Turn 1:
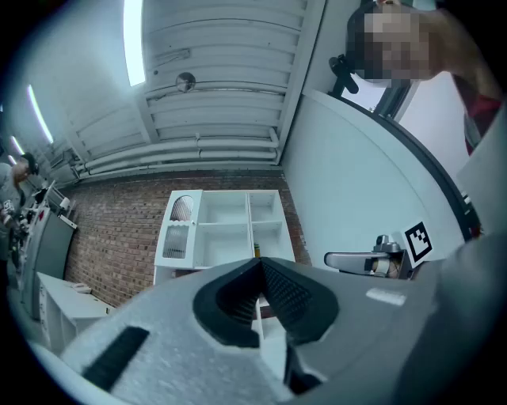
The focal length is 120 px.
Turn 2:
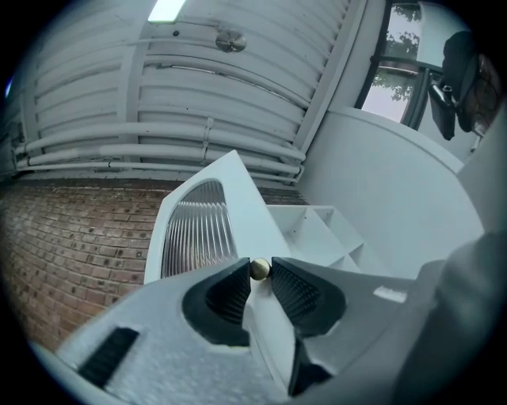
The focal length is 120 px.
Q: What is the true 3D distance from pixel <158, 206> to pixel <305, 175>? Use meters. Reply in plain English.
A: Somewhere around 1.531 meters.
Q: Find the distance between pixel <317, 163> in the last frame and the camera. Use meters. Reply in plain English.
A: 1.277 meters or so.
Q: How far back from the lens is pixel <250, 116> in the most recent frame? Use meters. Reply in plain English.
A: The camera is 1.099 meters from pixel <250, 116> in the most recent frame.
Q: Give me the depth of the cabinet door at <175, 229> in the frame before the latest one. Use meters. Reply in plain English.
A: Roughly 0.810 meters from the viewpoint.
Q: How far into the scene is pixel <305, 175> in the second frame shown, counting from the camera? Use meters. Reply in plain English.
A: Roughly 1.435 meters.
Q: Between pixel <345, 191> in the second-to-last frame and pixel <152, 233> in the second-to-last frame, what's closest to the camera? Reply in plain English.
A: Pretty sure it's pixel <345, 191> in the second-to-last frame.
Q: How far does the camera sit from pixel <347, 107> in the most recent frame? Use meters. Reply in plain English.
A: That's 0.841 meters.
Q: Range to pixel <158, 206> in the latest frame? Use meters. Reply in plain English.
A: Depth: 0.668 meters.
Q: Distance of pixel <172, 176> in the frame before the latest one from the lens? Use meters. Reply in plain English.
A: I'd estimate 1.469 meters.
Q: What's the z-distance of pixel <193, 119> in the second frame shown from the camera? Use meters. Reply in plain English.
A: I'd estimate 0.945 meters.
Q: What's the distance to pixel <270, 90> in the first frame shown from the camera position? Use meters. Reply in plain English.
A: About 1.121 meters from the camera.
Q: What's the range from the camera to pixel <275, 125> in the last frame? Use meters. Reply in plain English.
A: Approximately 1.241 meters.
